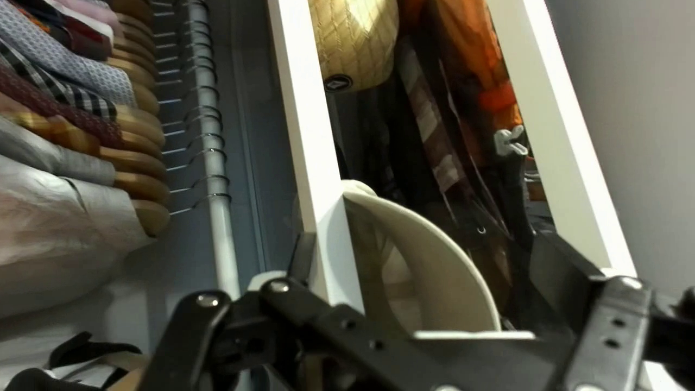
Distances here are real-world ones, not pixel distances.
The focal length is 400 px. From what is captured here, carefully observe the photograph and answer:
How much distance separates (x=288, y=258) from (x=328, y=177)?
55.9cm

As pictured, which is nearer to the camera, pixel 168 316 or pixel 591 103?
pixel 591 103

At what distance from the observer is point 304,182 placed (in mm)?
227

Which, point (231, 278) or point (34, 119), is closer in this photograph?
point (34, 119)

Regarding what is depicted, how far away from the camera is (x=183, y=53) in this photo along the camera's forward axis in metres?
0.53

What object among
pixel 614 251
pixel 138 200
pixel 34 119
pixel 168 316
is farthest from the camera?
pixel 168 316

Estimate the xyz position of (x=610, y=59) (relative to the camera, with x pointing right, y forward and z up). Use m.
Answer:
(0.341, 0.524, 0.181)

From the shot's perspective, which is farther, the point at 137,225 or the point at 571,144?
the point at 137,225

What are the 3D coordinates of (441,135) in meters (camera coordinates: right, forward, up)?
(0.108, 0.471, 0.073)

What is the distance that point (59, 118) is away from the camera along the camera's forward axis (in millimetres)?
375

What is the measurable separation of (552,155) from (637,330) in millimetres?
234

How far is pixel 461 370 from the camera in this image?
0.269 ft

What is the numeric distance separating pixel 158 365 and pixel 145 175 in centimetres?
41.8

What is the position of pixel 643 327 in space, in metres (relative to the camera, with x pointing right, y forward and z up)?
(0.065, 0.089, -0.029)

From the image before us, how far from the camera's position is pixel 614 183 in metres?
0.52

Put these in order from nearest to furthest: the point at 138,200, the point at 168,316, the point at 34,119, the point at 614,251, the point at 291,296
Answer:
the point at 291,296 → the point at 614,251 → the point at 34,119 → the point at 138,200 → the point at 168,316

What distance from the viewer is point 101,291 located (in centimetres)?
67.6

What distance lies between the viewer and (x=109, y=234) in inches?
17.03

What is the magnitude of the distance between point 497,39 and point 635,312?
1.065 feet

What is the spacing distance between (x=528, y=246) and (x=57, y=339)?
0.70 metres

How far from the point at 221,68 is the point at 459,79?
557 millimetres

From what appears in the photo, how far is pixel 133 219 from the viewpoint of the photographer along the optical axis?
0.43 meters

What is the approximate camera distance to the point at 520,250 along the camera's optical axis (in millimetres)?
384
